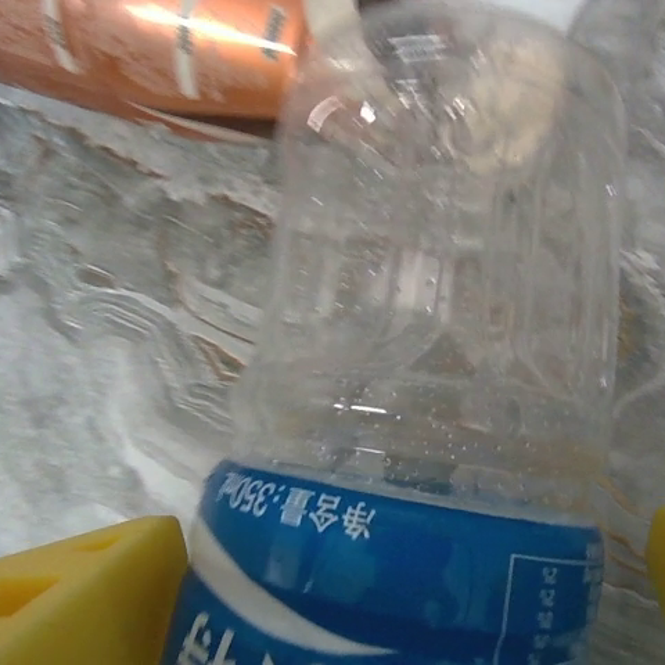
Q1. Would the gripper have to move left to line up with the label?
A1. Yes

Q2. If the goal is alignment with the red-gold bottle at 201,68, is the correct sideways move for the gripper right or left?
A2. Left

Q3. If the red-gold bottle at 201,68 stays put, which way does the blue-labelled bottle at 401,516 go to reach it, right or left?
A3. Left

